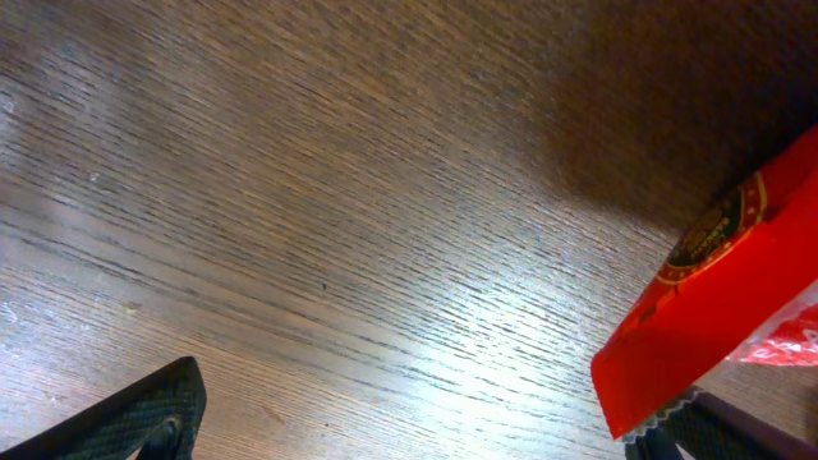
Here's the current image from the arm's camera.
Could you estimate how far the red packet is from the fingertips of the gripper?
around 6.4 cm
